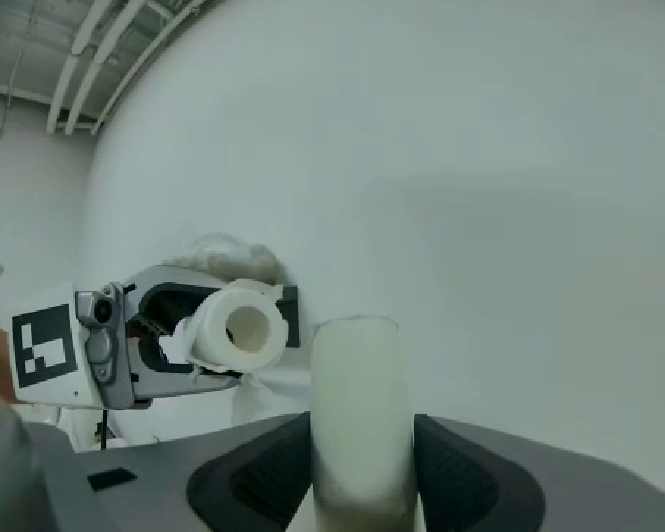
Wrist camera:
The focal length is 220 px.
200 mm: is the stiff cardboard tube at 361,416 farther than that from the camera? No
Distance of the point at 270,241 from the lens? 338 mm
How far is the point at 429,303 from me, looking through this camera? 237 mm
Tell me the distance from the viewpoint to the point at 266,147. 354 mm
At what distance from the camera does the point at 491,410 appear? 192 mm
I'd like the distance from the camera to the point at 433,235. 239 mm
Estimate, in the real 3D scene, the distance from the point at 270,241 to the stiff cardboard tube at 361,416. 299 mm
